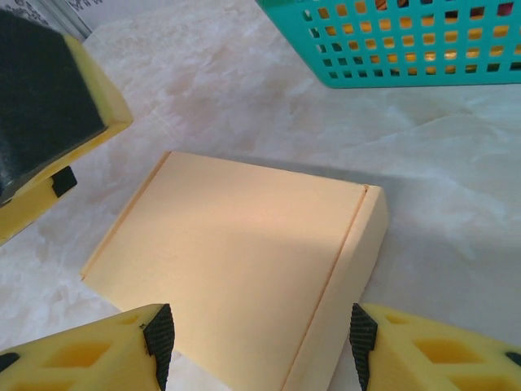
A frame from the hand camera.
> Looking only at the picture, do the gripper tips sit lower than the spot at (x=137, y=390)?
no
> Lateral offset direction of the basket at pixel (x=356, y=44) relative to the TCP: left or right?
right
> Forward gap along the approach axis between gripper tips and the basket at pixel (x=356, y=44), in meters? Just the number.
0.153
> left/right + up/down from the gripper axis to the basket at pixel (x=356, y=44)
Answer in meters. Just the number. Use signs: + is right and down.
[0.061, -0.073]
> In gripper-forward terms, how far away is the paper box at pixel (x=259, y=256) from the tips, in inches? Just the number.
2.1
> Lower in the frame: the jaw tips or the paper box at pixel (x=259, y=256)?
the jaw tips
